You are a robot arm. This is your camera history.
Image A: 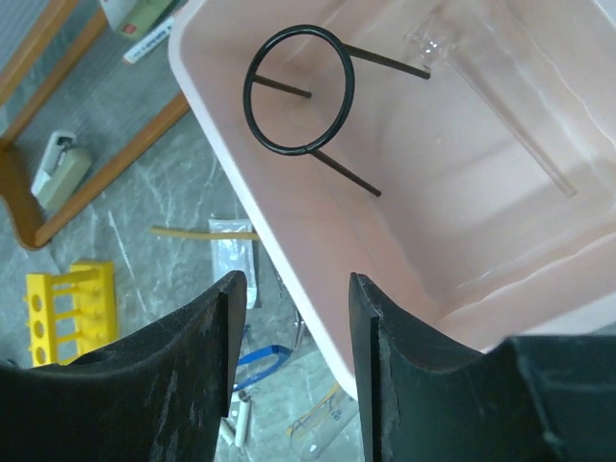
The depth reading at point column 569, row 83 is 27 centimetres.
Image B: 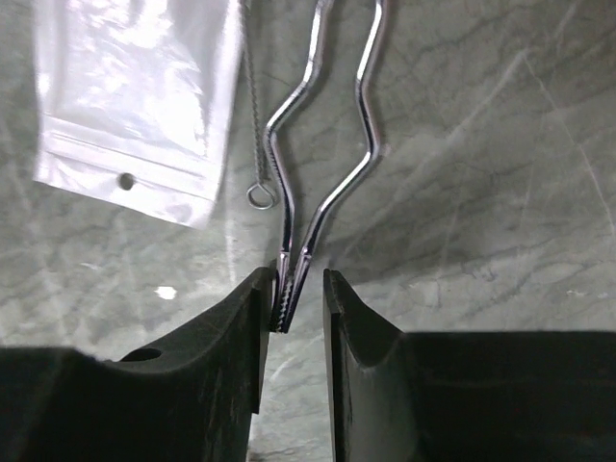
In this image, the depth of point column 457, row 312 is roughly 15 centimetres.
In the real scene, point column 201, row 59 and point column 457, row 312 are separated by 12 centimetres, point to point.
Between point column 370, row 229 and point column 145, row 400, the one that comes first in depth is point column 145, row 400.
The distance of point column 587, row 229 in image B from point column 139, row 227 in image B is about 15 centimetres.
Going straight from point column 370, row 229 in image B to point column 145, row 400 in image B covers 10 centimetres.
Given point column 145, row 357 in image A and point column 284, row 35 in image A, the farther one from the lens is point column 284, row 35 in image A.
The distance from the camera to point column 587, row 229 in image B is 13 centimetres.
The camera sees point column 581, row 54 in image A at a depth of 22 centimetres.
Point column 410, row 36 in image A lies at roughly 35 centimetres from the camera.
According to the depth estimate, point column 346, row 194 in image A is 36 centimetres from the camera.
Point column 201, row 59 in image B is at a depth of 12 centimetres.
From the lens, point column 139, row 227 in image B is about 15 centimetres away.
